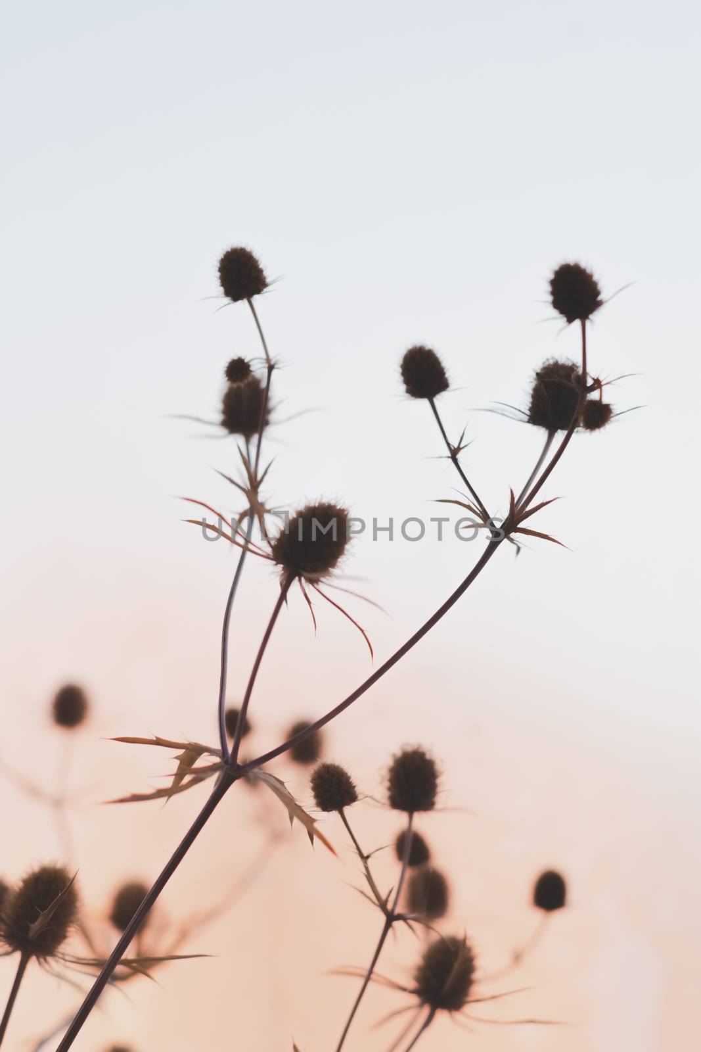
1. Distance of the round seed pod at (312,541) relative to the surface at (550,412)?
They're about 0.061 meters apart.
2. I want to know how far the round seed pod at (312,541) is from the camera.
The round seed pod at (312,541) sits about 0.188 meters away.
3. Please report the distance between the lens and the surface at (399,782).
0.246 meters from the camera.
4. please estimate depth for the surface at (550,412)
Around 0.212 meters.
